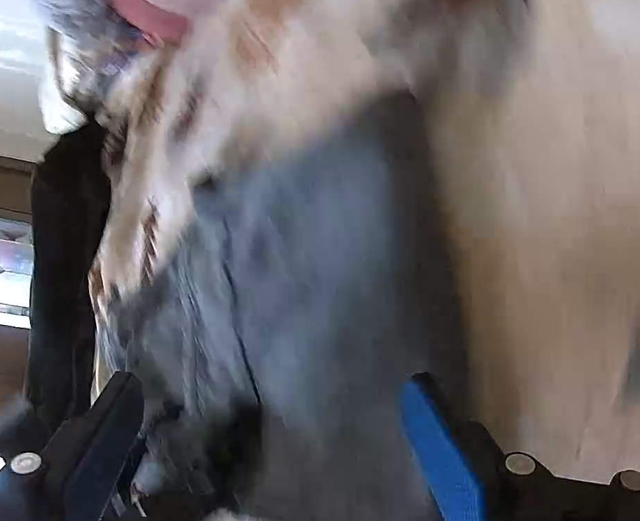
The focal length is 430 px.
Input: I want to know how far the surface at (67, 501) is from the camera.
Output: 5.9 centimetres, roughly.
Input: Would you say the surface at (348, 279) or the surface at (599, 194) is farther from the camera?
Output: The farther one is the surface at (348, 279).
Input: Tell me: the surface at (79, 362) or the surface at (553, 286), which is nearer the camera?
Output: The surface at (553, 286) is nearer the lens.
Input: Could you check if the surface at (248, 454) is closer to the camera than 30 centimetres? Yes or no?
Output: yes
Input: How far from the camera would you say the surface at (588, 185) is?
Output: It's 11.6 centimetres away.
